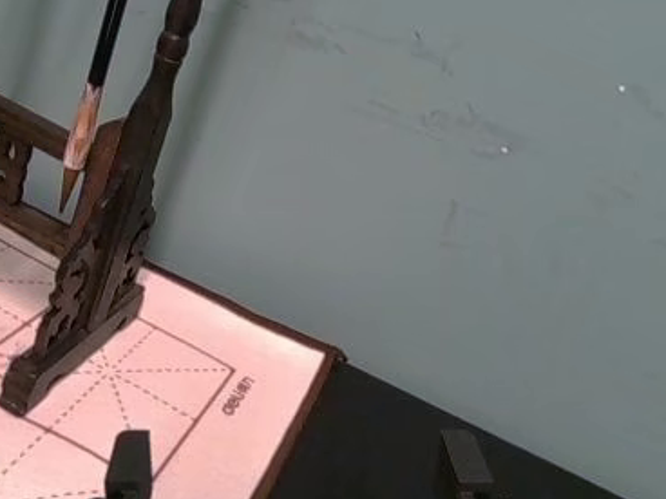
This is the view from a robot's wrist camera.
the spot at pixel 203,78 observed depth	39.1 centimetres.
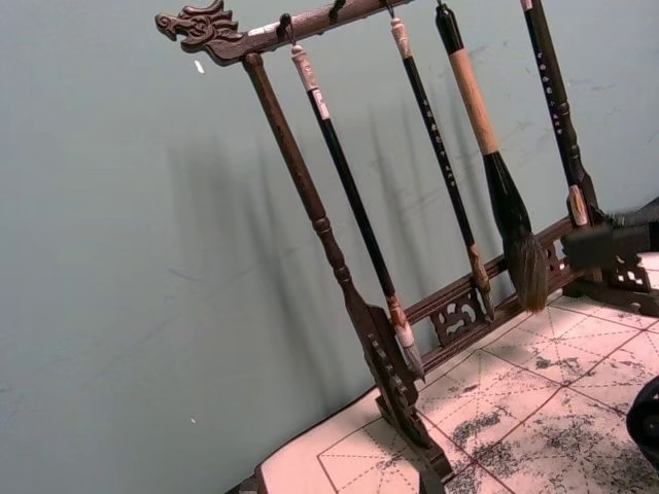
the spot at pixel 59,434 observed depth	33.4 centimetres.
